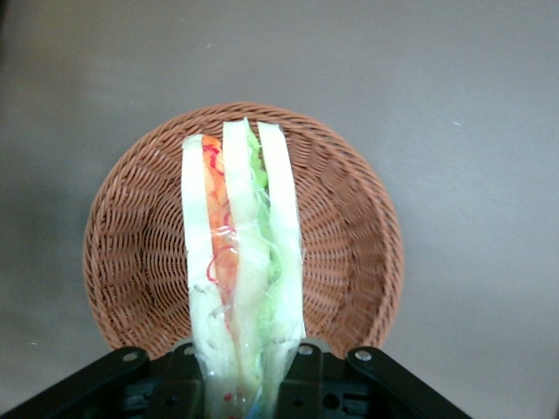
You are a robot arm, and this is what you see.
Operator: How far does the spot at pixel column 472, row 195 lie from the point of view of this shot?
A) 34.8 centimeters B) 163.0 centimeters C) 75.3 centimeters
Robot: A) 34.8 centimeters
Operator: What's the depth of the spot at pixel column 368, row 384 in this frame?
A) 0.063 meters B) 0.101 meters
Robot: B) 0.101 meters
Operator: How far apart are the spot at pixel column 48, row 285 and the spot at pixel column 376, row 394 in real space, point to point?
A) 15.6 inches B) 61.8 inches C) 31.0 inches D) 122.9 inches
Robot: A) 15.6 inches
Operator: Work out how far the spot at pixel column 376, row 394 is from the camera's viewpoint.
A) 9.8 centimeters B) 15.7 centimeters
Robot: A) 9.8 centimeters
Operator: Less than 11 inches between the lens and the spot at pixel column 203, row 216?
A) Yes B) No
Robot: A) Yes
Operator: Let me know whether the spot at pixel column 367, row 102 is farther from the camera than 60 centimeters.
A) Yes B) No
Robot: B) No
